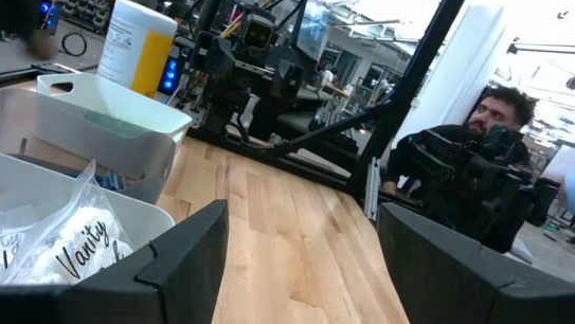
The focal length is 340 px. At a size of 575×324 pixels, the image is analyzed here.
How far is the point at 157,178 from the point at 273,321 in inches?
7.40

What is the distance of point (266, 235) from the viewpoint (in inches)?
17.45

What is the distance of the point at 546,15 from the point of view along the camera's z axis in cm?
287.8

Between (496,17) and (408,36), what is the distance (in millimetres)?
950

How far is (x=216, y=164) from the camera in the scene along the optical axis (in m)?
0.563

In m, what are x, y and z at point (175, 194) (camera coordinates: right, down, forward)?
(-0.145, 0.041, 0.436)

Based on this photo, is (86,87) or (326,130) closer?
(86,87)

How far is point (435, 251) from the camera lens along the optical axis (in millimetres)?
76

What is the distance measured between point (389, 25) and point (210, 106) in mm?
3316

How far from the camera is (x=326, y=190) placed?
2.203 feet

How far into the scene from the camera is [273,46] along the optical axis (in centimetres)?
57.7

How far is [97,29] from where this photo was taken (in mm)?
2412

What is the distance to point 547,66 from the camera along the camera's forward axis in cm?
310.8

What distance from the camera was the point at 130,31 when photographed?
477 millimetres

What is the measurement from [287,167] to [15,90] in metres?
0.444

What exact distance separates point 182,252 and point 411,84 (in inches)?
28.10

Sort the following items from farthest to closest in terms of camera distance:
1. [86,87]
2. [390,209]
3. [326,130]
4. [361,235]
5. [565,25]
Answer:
[565,25], [326,130], [361,235], [86,87], [390,209]

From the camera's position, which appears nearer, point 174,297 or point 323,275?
point 174,297

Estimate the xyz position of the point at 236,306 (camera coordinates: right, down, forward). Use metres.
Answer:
(-0.048, 0.135, 0.321)

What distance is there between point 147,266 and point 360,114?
0.689 metres

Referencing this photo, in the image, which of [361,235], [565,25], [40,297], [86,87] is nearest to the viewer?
[40,297]

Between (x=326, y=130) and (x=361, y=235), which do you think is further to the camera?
(x=326, y=130)

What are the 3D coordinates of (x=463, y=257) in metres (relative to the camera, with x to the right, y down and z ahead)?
(0.035, 0.019, 0.070)
